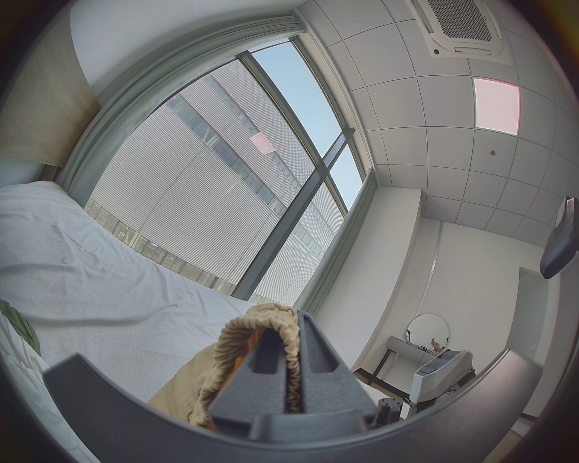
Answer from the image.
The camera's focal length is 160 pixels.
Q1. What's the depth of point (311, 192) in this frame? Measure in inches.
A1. 62.9 inches.

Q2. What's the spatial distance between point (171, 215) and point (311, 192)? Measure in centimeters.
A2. 128.2 centimeters

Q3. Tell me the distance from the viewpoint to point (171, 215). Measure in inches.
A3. It's 36.3 inches away.

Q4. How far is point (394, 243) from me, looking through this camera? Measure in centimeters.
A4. 191.3 centimeters from the camera.

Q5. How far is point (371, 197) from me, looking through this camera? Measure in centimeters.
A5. Roughly 244.3 centimeters.

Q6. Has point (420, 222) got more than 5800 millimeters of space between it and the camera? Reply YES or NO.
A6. NO

